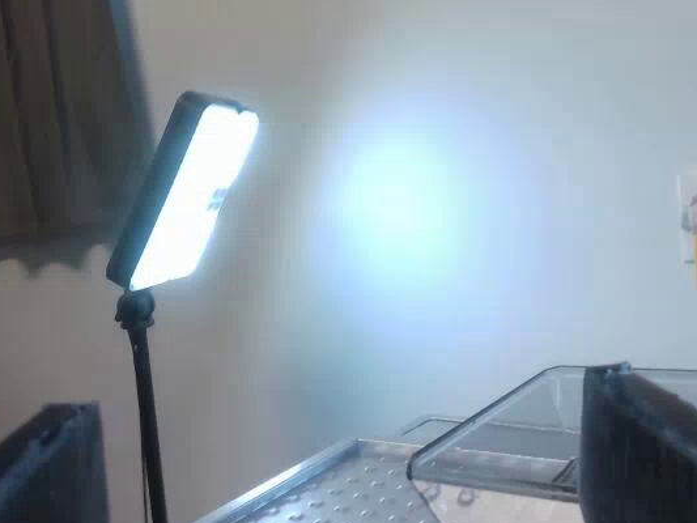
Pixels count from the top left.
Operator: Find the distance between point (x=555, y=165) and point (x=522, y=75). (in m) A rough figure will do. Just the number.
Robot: 0.14
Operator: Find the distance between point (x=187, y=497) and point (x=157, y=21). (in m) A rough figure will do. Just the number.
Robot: 1.03
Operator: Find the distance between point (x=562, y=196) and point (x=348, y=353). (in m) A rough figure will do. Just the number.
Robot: 0.49
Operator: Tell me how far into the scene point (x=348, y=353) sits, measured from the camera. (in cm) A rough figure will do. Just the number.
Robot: 146
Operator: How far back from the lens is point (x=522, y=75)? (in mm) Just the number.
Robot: 1205
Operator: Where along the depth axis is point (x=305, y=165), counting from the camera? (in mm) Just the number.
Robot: 1474
